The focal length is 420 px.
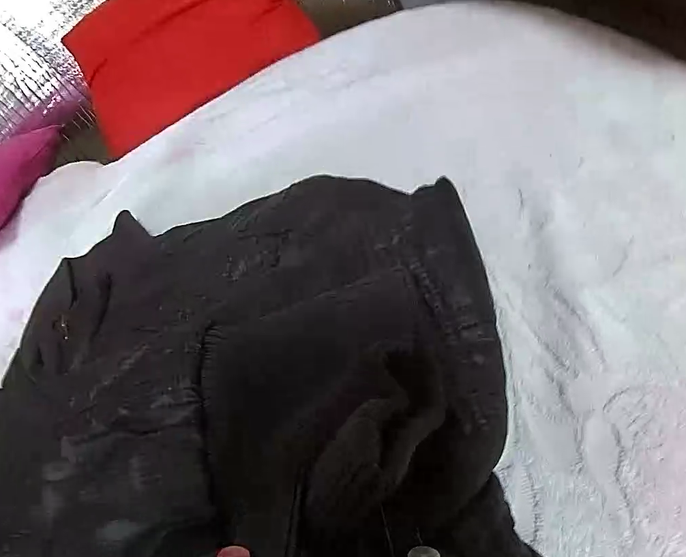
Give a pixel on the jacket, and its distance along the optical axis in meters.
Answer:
[192,388], 0.161 meters

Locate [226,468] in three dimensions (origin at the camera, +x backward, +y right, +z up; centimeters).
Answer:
(-13.8, -4.3, -6.8)

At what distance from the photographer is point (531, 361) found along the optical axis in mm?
147

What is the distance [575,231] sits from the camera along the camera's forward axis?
0.175 metres

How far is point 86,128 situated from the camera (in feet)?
2.517

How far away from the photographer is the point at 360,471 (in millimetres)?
97

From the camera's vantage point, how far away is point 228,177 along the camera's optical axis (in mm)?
331

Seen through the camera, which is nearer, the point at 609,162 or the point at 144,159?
the point at 609,162

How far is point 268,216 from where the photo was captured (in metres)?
0.223

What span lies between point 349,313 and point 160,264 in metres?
0.160

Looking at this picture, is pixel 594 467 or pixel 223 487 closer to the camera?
pixel 594 467

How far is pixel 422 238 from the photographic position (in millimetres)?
173

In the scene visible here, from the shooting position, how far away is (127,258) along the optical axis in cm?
28.9

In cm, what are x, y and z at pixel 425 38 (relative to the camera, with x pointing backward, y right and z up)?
(-39.6, 9.0, 26.3)

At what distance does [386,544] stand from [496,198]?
0.178m

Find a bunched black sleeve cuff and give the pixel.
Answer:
(375, 429)

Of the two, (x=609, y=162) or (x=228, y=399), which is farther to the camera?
(x=609, y=162)

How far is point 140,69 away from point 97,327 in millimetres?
555

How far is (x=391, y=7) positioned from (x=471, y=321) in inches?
33.09
